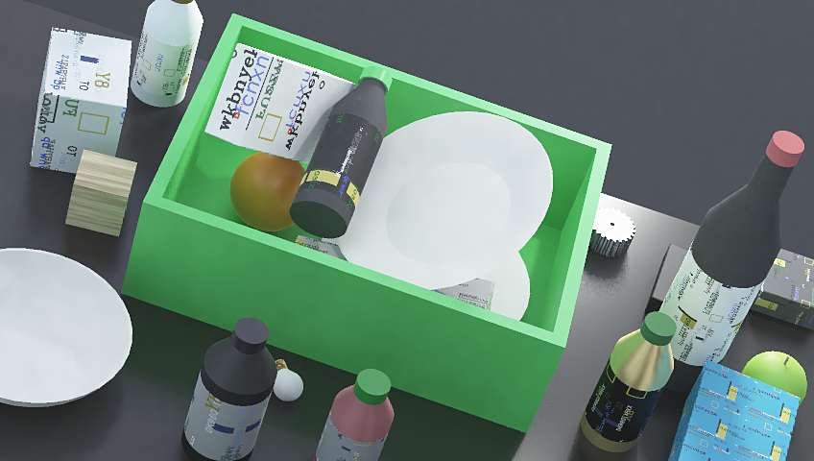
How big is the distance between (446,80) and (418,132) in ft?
5.689

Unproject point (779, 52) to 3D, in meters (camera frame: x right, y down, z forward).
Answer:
(0.708, -0.338, 4.162)

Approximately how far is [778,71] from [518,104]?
57.3 cm

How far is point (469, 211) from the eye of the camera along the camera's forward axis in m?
2.059

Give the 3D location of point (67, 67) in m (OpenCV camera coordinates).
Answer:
(-0.325, -0.156, 2.098)

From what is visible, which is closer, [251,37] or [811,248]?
[251,37]

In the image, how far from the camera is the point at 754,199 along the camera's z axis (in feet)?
6.544

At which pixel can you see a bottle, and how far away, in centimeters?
(343, 157), 203.0 centimeters

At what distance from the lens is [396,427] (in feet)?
6.591

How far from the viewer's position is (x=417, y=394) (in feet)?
6.703

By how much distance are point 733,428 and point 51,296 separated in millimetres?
639

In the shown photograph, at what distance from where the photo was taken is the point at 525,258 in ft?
7.258

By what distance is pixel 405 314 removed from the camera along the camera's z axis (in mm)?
1981

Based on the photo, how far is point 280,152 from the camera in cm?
204.1

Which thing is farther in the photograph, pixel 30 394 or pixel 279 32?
pixel 279 32

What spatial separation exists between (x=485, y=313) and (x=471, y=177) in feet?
0.559

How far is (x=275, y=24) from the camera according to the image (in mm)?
3831

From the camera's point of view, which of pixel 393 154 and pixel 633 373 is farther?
pixel 393 154
